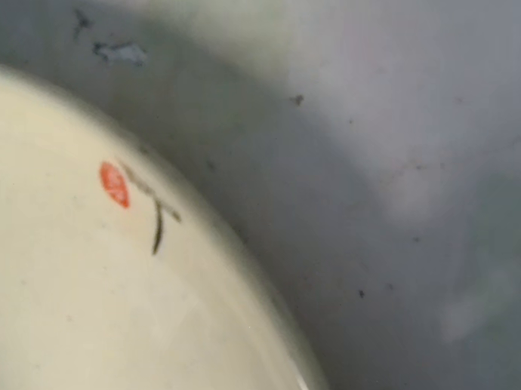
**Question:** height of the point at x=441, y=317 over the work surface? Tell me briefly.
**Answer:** Its height is 0.000 metres.

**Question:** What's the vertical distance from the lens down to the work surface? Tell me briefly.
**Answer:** The camera is at 0.074 metres.

